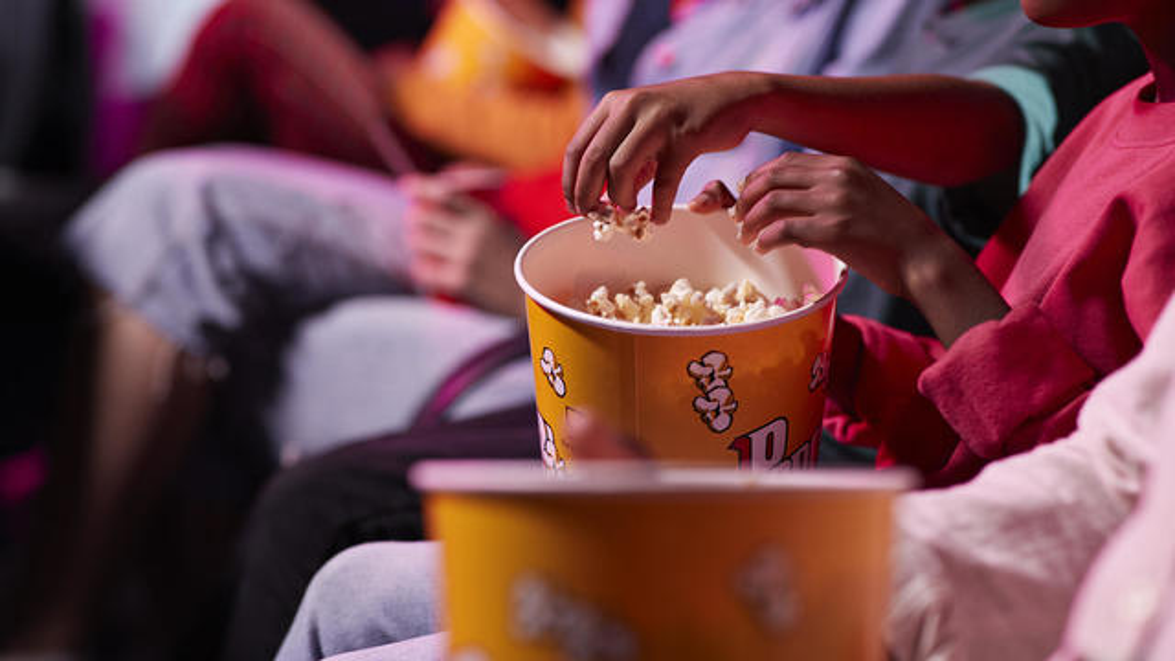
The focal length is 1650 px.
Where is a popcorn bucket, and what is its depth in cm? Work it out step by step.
Position in the image: (680, 366)
Edges: (529, 311), (823, 380)
Size in pixels = √((823 − 529)² + (380 − 311)²) = 302 px
True size ≈ 16.3 cm
Depth = focal length × true size / size in pixels = 1650 × 16.3 / 302 = 89.1 cm
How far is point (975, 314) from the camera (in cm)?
93.0
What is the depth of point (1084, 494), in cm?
77.9
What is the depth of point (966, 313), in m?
0.930
